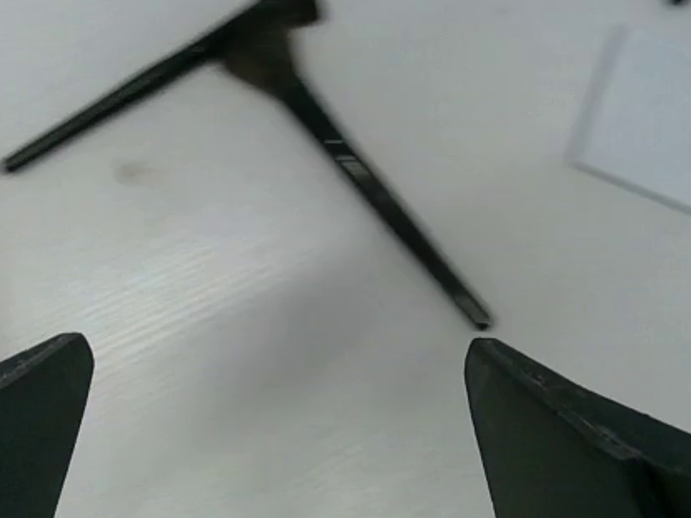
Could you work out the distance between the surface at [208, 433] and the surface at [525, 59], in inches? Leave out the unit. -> 9.6
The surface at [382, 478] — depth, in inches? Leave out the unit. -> 12.5
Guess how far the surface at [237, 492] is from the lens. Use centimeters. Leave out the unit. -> 31.0
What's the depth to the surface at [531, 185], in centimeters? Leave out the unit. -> 33.3
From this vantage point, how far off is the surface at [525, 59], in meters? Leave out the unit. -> 0.336
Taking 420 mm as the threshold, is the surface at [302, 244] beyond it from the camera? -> no
